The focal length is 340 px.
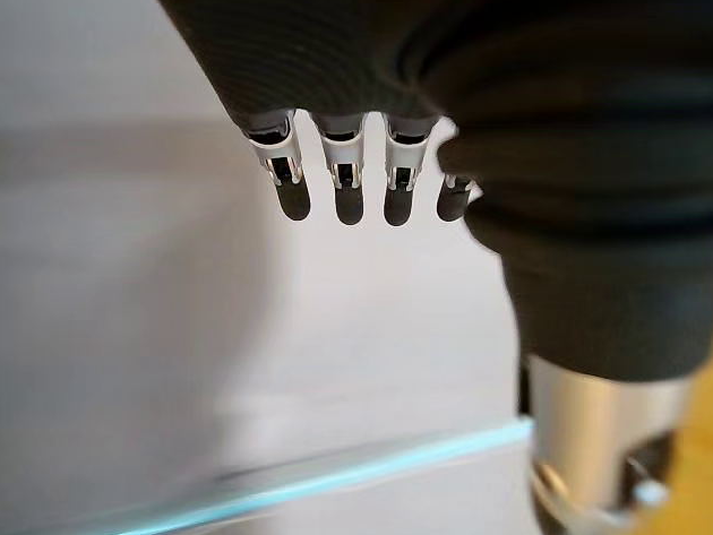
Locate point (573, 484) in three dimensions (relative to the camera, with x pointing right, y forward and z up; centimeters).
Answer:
(3.8, 5.8, -3.8)

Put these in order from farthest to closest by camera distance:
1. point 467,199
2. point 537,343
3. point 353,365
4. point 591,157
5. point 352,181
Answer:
point 353,365
point 352,181
point 467,199
point 537,343
point 591,157

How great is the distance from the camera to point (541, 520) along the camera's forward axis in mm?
66

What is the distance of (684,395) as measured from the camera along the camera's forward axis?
5.1 centimetres

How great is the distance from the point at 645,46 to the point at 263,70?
0.189 feet

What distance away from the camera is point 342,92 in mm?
67

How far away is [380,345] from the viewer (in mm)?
561

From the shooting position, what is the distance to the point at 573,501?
0.189ft

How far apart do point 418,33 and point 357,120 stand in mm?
78

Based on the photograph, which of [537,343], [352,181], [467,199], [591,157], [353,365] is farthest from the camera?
[353,365]

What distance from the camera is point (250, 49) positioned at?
2.32 inches

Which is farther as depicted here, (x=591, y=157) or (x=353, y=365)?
(x=353, y=365)

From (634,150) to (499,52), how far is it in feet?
0.066

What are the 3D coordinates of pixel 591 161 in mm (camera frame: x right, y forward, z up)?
(29, 41, 13)

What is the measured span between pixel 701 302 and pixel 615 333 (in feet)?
0.097

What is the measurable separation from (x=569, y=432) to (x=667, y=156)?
4.6cm

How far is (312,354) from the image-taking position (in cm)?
54.3

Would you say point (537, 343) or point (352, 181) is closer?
point (537, 343)

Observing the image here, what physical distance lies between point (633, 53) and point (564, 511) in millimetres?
72

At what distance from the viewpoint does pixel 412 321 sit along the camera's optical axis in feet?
1.872

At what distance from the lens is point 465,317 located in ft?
1.925

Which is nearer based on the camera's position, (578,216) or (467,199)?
(578,216)

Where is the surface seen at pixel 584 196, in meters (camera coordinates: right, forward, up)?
(0.031, 0.046, 0.010)
